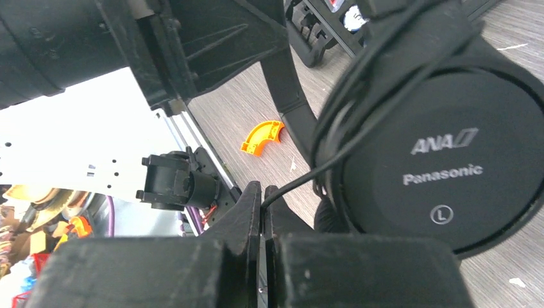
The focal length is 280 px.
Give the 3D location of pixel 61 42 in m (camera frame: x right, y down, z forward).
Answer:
(-0.084, -0.046, 0.111)

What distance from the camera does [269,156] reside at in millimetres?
465

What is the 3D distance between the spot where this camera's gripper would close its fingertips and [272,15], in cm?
10.7

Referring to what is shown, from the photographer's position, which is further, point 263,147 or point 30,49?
point 263,147

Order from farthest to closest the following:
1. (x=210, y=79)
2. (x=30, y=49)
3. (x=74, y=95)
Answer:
(x=74, y=95)
(x=210, y=79)
(x=30, y=49)

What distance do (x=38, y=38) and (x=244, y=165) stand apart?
0.394 meters

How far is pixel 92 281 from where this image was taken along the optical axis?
0.101 feet

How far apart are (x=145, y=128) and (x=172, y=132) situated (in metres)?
0.122

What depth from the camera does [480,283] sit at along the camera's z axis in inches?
10.64

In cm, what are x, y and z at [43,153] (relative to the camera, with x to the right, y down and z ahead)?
(-27.2, -0.5, 33.1)

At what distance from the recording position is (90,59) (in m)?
0.120

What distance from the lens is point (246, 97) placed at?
20.87 inches

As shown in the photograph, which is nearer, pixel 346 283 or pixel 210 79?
pixel 346 283

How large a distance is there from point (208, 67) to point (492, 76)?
131 millimetres

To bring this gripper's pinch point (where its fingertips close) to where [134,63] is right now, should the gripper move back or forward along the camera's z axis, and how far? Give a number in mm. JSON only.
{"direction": "back", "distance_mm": 31}

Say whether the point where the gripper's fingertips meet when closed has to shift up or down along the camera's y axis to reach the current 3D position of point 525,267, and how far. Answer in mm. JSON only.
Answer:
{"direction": "down", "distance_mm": 83}

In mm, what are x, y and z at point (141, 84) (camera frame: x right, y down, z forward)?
(-58, -33, 125)

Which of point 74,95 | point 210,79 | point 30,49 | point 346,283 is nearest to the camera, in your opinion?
point 346,283

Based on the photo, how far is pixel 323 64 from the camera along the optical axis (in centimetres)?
44.1

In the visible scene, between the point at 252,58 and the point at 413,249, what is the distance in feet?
0.533

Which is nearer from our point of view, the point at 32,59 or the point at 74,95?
the point at 32,59

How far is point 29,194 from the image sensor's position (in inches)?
29.12

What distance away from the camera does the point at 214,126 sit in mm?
568

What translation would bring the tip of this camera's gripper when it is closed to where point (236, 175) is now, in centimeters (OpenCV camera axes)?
(-5.5, 1.4, 35.1)

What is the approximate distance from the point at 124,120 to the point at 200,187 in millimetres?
347

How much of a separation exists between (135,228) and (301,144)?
59.4 cm

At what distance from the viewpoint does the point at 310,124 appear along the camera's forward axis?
203 mm
